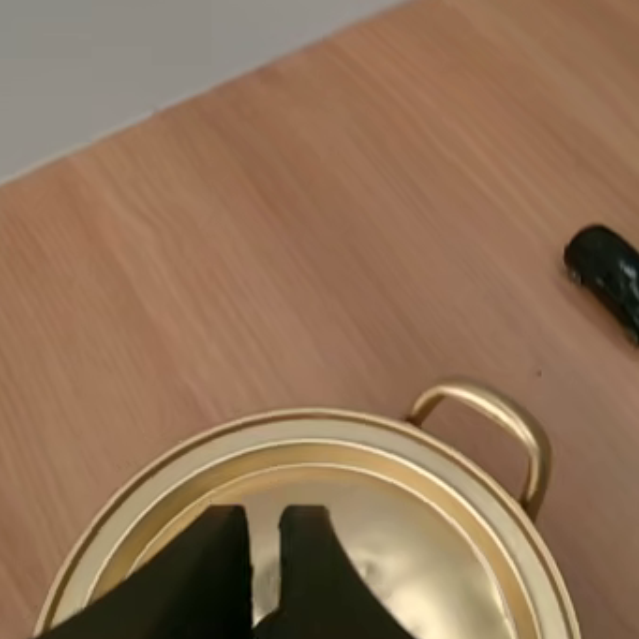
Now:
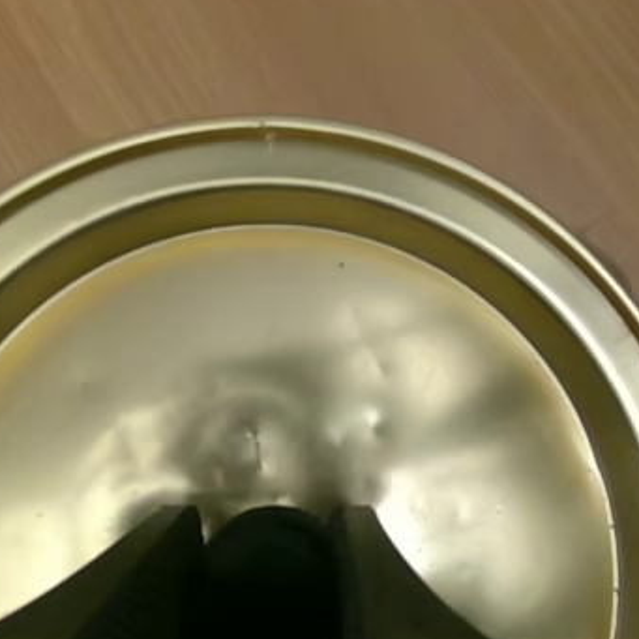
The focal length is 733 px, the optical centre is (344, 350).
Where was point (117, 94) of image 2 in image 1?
[184, 301]
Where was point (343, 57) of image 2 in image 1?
[349, 258]
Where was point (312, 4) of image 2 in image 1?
[326, 222]
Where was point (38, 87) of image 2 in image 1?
[131, 300]
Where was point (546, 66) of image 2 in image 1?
[509, 249]
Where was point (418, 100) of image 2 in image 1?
[406, 285]
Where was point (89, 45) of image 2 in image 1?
[166, 268]
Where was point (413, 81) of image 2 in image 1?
[402, 271]
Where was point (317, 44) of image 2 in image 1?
[329, 251]
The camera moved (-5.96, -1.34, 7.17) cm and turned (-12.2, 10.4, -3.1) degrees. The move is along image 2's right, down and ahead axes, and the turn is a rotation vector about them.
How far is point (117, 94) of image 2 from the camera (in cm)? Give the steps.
Same point in image 1: (184, 301)
Lens distortion: small
Without the rotation = (184, 301) rotated by (12.2, -10.4, 3.1) degrees = (35, 118)
Parallax in x = 35 - 117 = -82 px
Pixels from centre = 35 - 344 = -309 px
Depth = (focal length * move right - pixels from centre * move ahead) / parallax = (733 * (-5.96) - (-309) * 7.17) / (-82) = (-4368.68 - (-2215.53)) / (-82) = -2153.15 / (-82) = 26.3 cm
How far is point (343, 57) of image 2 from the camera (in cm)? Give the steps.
Same point in image 1: (349, 258)
Lens distortion: small
Without the rotation = (349, 258) rotated by (12.2, -10.4, 3.1) degrees = (221, 86)
Parallax in x = 221 - 343 = -122 px
Pixels from centre = 221 - 344 = -123 px
Depth = (focal length * move right - pixels from centre * move ahead) / parallax = (733 * (-5.96) - (-123) * 7.17) / (-122) = (-4368.68 - (-881.91)) / (-122) = -3486.77 / (-122) = 28.6 cm
